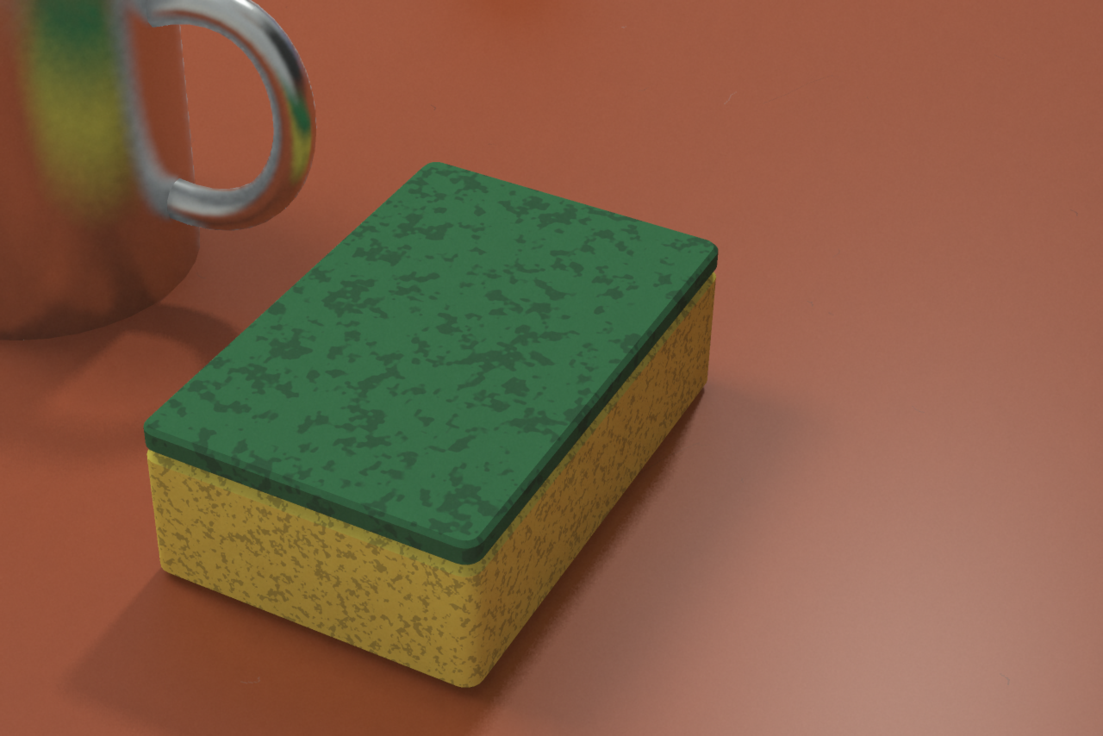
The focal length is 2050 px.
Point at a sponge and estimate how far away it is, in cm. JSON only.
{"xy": [434, 418], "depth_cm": 39.9}
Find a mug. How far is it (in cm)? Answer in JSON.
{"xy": [123, 154], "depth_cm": 46.6}
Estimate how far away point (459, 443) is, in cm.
39.3
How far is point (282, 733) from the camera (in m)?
0.38
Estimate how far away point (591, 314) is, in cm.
42.8
